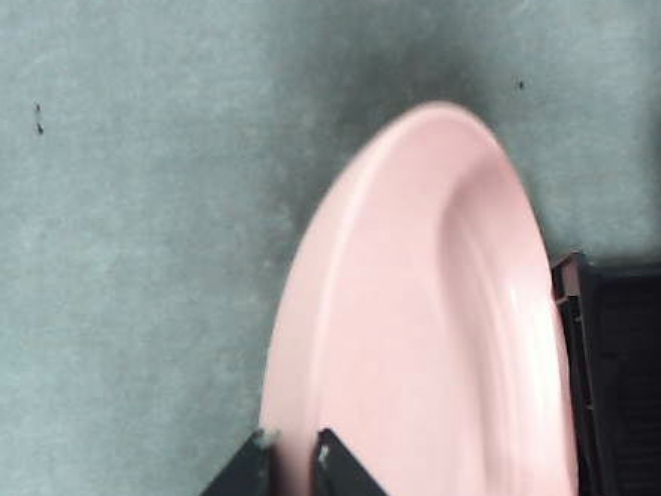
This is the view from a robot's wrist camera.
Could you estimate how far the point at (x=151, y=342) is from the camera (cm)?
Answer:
31.5 centimetres
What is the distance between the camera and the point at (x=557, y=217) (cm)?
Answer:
32.5 centimetres
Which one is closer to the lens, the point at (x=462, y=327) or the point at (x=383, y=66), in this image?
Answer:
the point at (x=462, y=327)
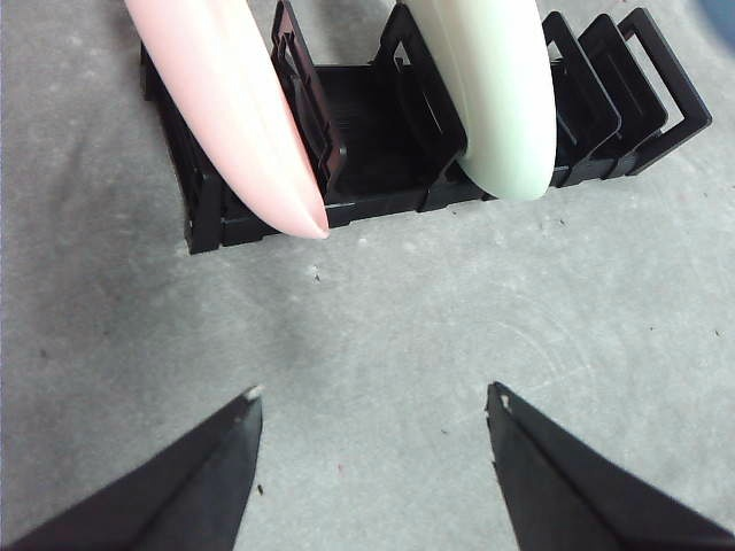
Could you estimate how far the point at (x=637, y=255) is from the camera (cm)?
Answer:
44.3 centimetres
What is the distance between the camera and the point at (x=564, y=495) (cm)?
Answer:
8.1 centimetres
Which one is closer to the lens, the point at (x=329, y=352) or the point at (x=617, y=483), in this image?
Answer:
the point at (x=617, y=483)
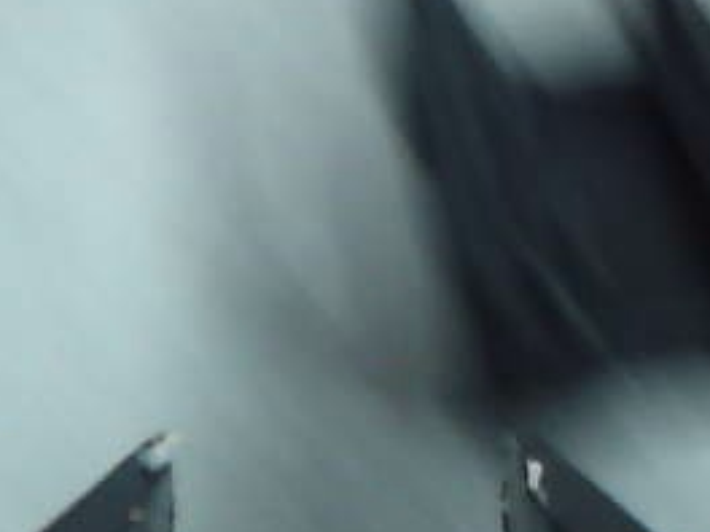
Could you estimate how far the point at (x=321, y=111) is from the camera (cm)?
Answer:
39.8 centimetres
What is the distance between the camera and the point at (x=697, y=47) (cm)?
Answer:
30.3 centimetres
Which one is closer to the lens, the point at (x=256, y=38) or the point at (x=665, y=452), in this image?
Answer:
the point at (x=665, y=452)
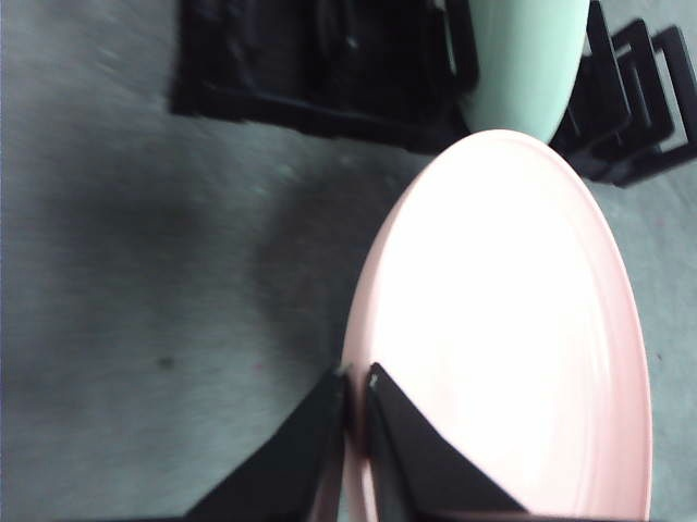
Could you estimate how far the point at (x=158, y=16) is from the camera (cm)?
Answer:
28.1 centimetres
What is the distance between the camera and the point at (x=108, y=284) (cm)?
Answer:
23.4 centimetres
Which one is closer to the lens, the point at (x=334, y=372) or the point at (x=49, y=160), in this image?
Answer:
the point at (x=334, y=372)
